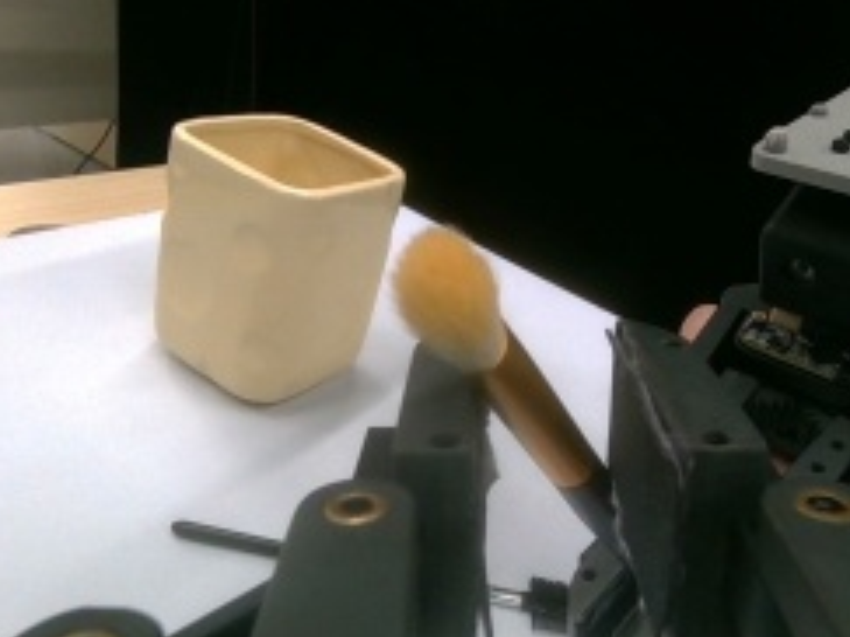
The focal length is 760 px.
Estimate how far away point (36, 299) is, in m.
0.371
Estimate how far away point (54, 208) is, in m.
0.493
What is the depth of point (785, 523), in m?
0.067
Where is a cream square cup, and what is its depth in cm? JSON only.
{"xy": [281, 194], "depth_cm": 29.4}
